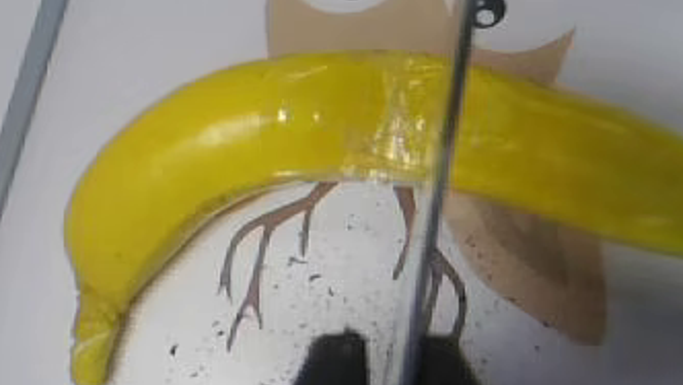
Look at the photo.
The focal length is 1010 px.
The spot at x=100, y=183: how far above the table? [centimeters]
3.4 cm
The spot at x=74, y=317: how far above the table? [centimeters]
1.7 cm
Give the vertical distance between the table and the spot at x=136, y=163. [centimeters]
3.6 cm
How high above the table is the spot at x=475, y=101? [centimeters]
3.5 cm
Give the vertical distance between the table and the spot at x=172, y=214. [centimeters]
3.2 cm
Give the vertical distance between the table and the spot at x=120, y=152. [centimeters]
3.5 cm
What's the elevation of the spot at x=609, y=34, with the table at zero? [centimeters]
0.0 cm
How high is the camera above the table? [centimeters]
28.3 cm
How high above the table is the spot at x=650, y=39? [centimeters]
0.0 cm
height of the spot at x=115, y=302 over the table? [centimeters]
2.0 cm
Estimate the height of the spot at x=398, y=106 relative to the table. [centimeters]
3.6 cm
